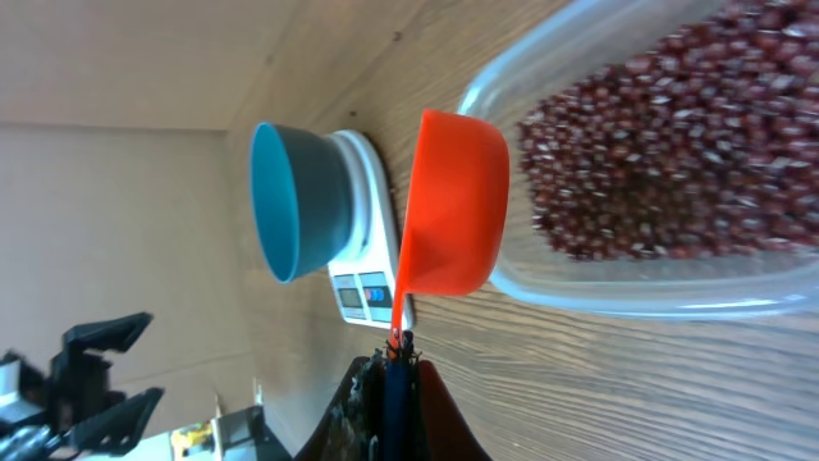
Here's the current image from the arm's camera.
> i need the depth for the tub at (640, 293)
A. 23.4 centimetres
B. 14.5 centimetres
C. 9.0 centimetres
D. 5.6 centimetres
B
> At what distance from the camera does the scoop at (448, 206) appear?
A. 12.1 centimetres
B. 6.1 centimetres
A
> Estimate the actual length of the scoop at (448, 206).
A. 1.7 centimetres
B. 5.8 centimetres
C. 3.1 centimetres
B
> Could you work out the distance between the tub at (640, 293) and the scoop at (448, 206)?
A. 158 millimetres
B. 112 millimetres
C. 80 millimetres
C
